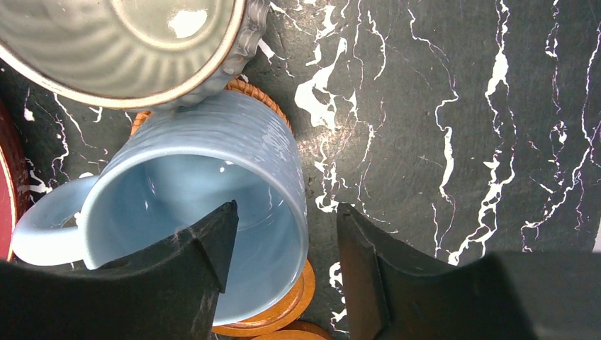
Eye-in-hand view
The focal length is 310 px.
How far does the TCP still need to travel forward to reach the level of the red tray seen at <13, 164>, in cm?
3.5 cm or so.

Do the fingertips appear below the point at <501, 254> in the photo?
No.

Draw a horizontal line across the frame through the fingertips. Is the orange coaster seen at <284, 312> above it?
No.

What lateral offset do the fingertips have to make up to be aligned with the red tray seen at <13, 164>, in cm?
I'd say 15.6 cm to the left.

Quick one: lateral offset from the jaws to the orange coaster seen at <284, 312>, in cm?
0.6 cm to the left.

